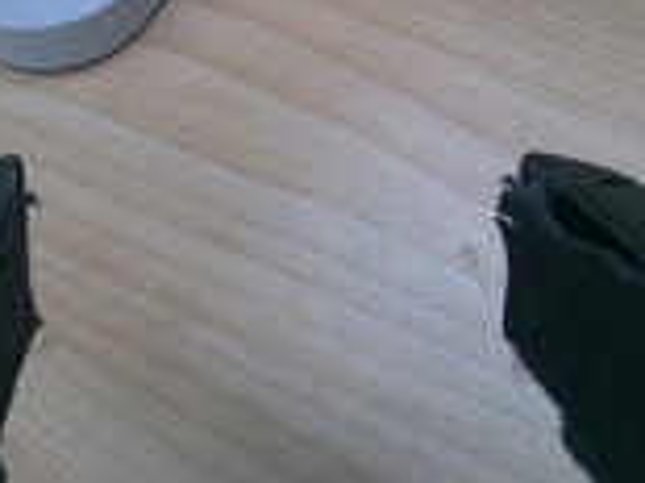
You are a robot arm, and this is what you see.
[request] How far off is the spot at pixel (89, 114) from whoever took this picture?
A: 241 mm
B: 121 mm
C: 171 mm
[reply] C
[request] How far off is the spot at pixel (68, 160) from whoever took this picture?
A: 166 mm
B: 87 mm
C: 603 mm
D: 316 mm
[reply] A
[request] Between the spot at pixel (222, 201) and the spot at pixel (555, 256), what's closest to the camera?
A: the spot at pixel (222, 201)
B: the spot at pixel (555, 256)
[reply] B
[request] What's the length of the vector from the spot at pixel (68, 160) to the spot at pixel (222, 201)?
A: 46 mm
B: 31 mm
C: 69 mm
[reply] B
